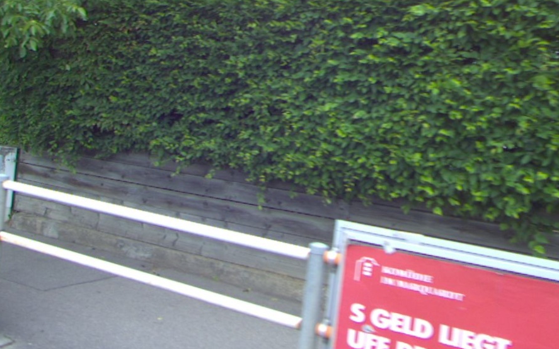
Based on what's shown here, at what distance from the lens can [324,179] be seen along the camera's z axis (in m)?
5.16

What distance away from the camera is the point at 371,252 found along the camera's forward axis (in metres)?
5.26

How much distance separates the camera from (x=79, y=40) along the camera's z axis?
20.8 feet

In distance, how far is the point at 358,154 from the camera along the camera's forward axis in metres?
4.98

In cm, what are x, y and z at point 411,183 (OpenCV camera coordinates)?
(101, 6, 486)

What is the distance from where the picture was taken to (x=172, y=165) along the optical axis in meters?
6.19

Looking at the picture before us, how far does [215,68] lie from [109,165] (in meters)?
1.79

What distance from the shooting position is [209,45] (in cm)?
548

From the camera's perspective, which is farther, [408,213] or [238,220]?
[238,220]

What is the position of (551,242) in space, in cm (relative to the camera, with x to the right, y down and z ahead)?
(197, 47, 468)

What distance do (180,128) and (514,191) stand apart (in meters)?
2.91

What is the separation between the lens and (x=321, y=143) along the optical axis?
16.8 feet

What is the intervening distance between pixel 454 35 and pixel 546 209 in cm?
139

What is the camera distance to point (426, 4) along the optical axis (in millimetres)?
4725

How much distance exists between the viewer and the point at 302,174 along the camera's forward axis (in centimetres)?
525

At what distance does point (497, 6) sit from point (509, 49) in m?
0.32

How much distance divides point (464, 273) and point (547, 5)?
2.01 m

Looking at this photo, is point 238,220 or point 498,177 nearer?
point 498,177

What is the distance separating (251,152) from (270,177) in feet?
0.92

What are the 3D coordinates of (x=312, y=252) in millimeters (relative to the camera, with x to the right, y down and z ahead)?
(281, 653, 5497)

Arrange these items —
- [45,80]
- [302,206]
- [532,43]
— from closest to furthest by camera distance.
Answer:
[532,43], [302,206], [45,80]

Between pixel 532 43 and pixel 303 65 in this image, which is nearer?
pixel 532 43

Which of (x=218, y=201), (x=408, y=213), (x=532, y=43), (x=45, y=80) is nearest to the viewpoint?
(x=532, y=43)
